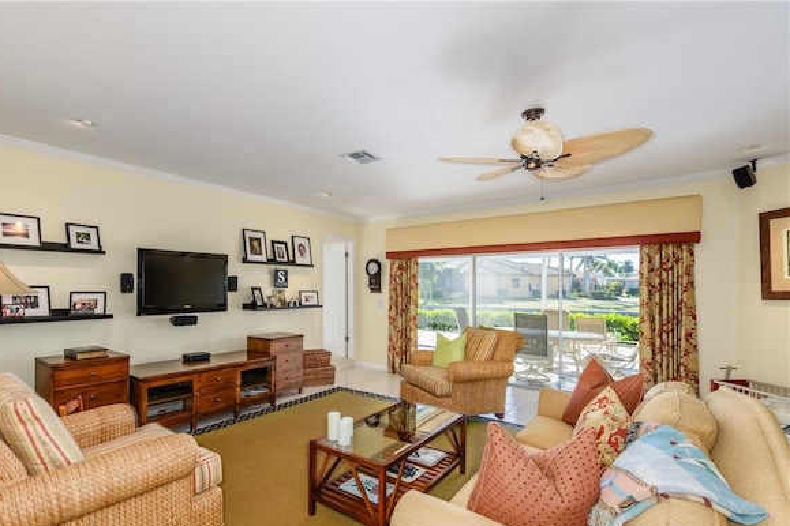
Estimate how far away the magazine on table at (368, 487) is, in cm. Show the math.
Opposite edges: (345, 480), (390, 496)
Real span ≈ 29.3 cm
Apparent span = √((390 − 345)² + (496 − 480)²) = 48 px
Focal length ≈ 400 px
Depth = focal length × real span / apparent span = 400 × 29.3 / 48 = 244.2 cm
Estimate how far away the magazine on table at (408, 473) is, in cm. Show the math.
Opposite edges: (386, 474), (425, 469)
Real span ≈ 25.1 cm
Apparent span = √((425 − 386)² + (474 − 469)²) = 39 px
Depth = focal length × real span / apparent span = 400 × 25.1 / 39 = 257.4 cm
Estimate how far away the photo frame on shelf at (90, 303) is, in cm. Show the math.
Opposite edges: (69, 303), (106, 303)
Real span ≈ 33.8 cm
Apparent span = 106 − 69 = 37 px
Depth = focal length × real span / apparent span = 400 × 33.8 / 37 = 365.4 cm
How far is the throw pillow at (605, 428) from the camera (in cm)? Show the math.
Opposite edges: (584, 406), (622, 450)
Real span ≈ 25.4 cm
Apparent span = √((622 − 584)² + (450 − 406)²) = 58 px
Depth = focal length × real span / apparent span = 400 × 25.4 / 58 = 175.2 cm
